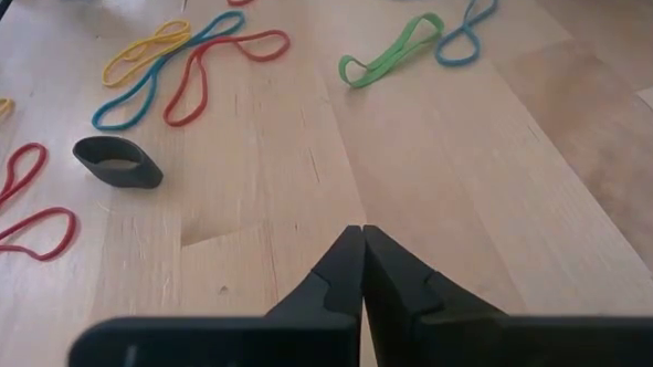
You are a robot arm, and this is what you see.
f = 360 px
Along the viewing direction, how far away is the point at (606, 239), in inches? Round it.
5in.
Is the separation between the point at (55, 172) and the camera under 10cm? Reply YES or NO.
NO.
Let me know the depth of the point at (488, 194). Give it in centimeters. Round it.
16cm.
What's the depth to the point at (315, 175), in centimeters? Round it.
19cm.
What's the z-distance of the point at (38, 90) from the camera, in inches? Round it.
12in.
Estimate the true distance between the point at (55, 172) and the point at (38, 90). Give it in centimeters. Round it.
12cm.
